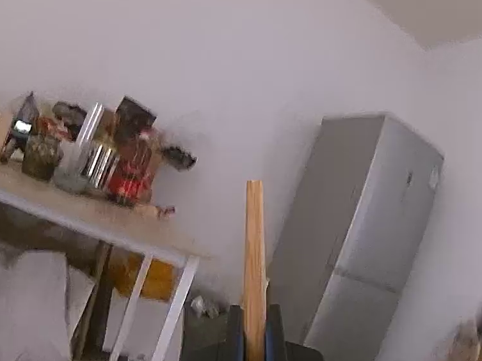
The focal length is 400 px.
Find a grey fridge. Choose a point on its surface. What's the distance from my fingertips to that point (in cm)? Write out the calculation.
Where the fingertips would meet: pixel (254, 323), depth ≈ 13.1 cm
Grey fridge: pixel (356, 220), depth ≈ 201.7 cm
Forward = object depth − fingertip depth = 201.7 − 13.1 = 188.6 cm
Right of the fingertips ≈ 53.3 cm
Down from the fingertips ≈ -3.9 cm
Straight-line distance = √(forward² + right² + down²) = √(188.6² + 53.3² + (-3.9)²) = 196.0 cm
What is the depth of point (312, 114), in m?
2.498
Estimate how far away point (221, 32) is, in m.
2.165
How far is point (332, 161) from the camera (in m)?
2.292
